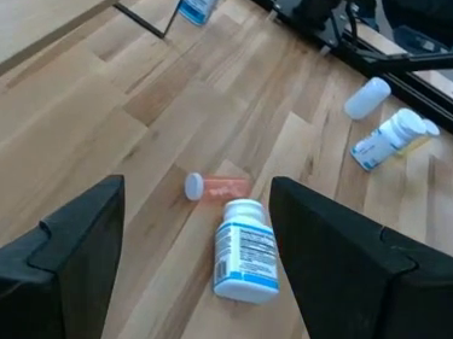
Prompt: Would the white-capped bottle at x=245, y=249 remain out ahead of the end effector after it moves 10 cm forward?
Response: yes

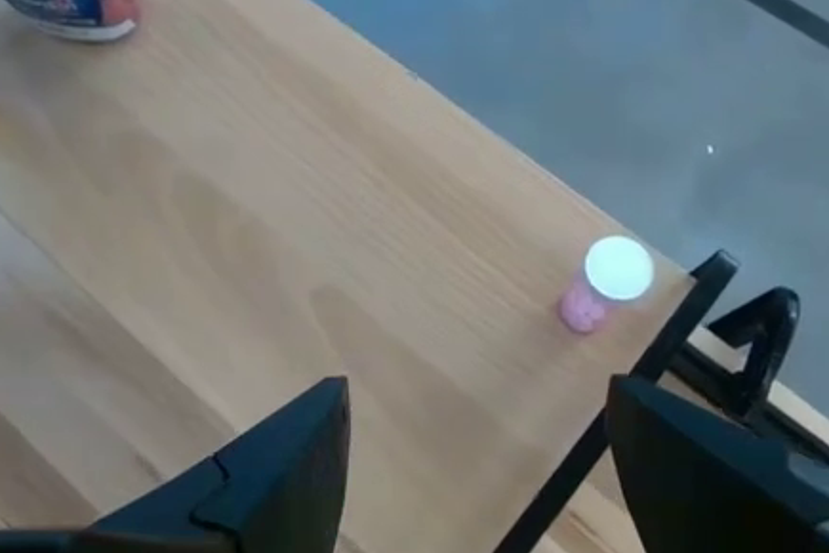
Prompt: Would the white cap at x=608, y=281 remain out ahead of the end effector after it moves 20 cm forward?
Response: no

